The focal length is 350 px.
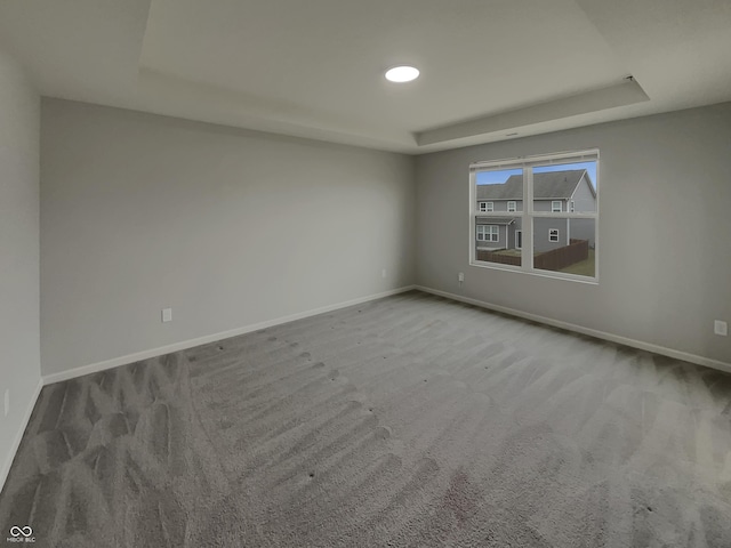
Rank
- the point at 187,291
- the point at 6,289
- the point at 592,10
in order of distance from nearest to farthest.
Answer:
1. the point at 592,10
2. the point at 6,289
3. the point at 187,291

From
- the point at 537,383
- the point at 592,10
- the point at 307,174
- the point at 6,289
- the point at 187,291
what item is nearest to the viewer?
the point at 592,10

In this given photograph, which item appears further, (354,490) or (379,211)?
(379,211)

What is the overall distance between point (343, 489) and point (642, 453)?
1725mm

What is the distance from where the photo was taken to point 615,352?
3.43m

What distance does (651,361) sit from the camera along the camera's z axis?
3219mm

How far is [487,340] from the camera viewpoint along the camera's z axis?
3.72 meters

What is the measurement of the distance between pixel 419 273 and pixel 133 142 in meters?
4.30

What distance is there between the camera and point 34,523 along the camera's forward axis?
155cm

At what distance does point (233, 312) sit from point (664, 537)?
3.74 metres

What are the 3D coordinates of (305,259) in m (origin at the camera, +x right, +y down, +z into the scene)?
(-0.77, -0.18, 4.49)

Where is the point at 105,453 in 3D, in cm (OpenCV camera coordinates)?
(-150, 104, 201)

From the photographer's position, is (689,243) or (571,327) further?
(571,327)

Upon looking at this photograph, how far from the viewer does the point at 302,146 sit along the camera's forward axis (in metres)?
4.33

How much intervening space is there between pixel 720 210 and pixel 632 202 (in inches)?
25.3

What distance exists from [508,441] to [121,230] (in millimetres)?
3513

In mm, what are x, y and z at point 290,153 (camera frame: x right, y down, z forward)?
(-908, -1462, 4227)

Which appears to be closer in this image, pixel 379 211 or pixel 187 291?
pixel 187 291

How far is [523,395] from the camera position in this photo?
2639mm

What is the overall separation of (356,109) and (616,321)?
11.6 feet

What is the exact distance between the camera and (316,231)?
4.57 meters

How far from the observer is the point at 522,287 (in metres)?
4.55

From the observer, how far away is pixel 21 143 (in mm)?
2240
